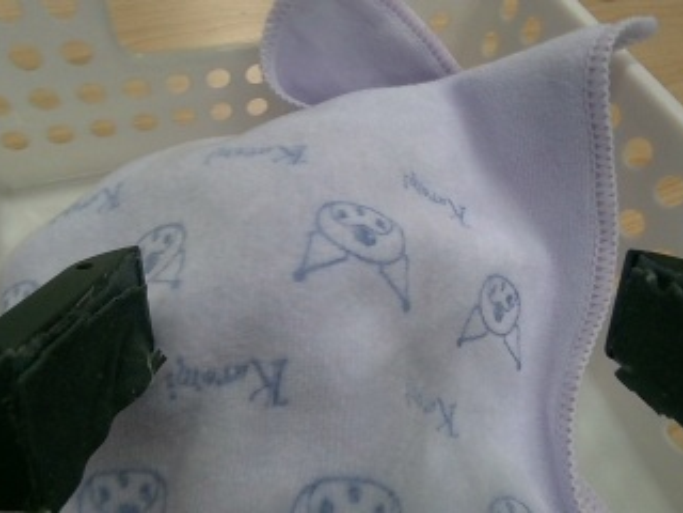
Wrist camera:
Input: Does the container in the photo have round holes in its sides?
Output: Yes, it does.
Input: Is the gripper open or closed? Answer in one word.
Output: Open
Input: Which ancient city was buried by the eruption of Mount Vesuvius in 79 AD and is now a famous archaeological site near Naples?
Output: The city was Pompeii.
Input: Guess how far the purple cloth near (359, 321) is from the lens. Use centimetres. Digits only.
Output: 9.3
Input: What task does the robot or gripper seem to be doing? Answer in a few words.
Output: Handling a cloth in a basket
